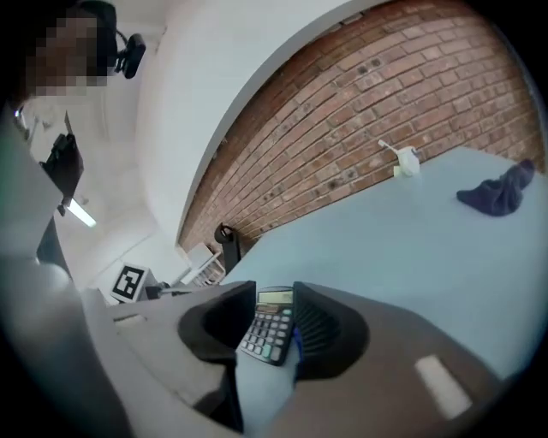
Point (273, 279) appears at a camera distance of 39.5 cm.
Measured from the camera, point (186, 210) is 138.7 cm away.
From the viewpoint of this photo, point (385, 185) is 41.7 cm away.
Point (321, 252) has a depth from the camera of 36.2 cm.
The segment joining point (186, 210) and point (321, 252) has a length of 160.4 cm.
